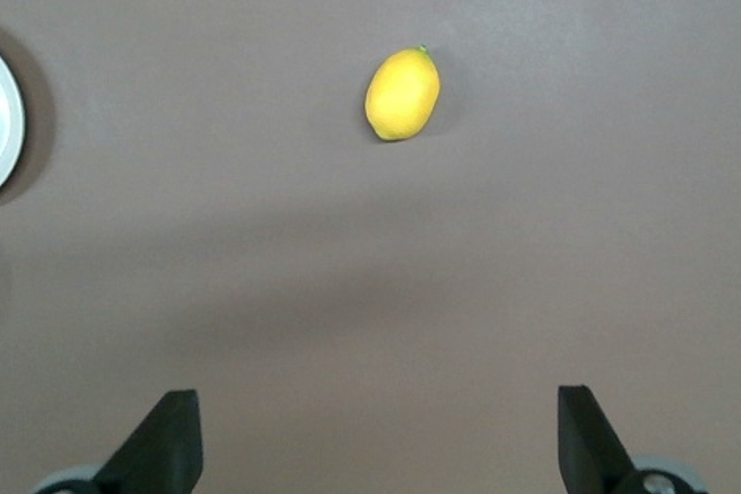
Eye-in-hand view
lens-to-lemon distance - 540 millimeters.
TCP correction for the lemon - Right: 1 millimeter, then up: 91 millimeters.
